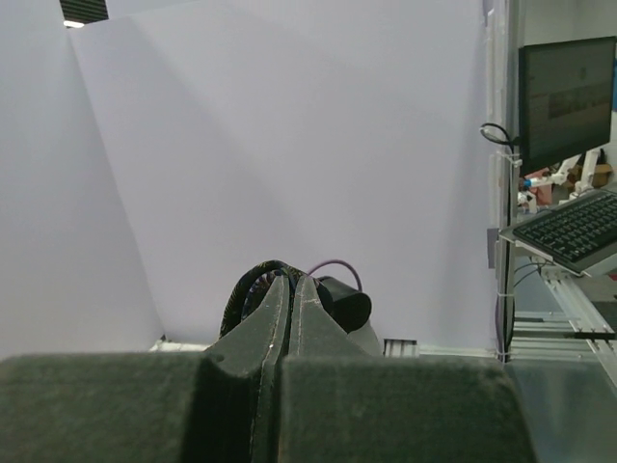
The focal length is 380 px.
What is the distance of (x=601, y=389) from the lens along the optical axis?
0.818m

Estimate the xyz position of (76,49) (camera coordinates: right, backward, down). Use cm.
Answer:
(-62.4, -99.3, -49.5)

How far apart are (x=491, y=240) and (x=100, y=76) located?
1.102 m

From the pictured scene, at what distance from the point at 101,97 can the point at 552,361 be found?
1.356 m

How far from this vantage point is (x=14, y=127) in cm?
83.0

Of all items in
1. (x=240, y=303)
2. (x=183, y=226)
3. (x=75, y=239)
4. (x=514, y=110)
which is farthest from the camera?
(x=183, y=226)

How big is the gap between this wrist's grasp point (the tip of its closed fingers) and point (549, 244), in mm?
746

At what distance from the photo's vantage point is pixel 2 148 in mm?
803

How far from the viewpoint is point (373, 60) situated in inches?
33.64

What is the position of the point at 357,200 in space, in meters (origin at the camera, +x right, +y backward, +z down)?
(0.118, -0.970, -0.092)

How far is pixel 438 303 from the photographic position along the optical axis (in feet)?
3.308

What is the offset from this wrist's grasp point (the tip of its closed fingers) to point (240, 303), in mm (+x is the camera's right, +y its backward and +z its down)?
(-24, -16, 11)

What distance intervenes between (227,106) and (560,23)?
502.3 cm

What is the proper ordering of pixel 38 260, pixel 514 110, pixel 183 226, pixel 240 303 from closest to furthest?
pixel 240 303 → pixel 514 110 → pixel 38 260 → pixel 183 226

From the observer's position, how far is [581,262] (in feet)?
2.208

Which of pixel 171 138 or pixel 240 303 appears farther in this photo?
pixel 171 138

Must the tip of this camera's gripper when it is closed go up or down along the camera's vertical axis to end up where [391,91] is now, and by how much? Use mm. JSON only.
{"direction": "up", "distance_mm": 353}

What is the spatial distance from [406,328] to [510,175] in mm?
493

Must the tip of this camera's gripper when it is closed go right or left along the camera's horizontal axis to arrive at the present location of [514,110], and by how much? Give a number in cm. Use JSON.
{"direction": "right", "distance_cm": 40.9}

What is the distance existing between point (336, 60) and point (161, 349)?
100.0cm

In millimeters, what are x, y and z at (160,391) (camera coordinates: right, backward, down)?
(-13, -31, 13)

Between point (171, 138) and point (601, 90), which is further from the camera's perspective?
point (171, 138)

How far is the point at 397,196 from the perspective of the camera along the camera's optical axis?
0.945m

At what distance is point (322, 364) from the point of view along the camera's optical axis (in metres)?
0.033

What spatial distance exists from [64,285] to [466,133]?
104.1cm

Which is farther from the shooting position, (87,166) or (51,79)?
(87,166)

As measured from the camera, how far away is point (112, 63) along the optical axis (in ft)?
3.234
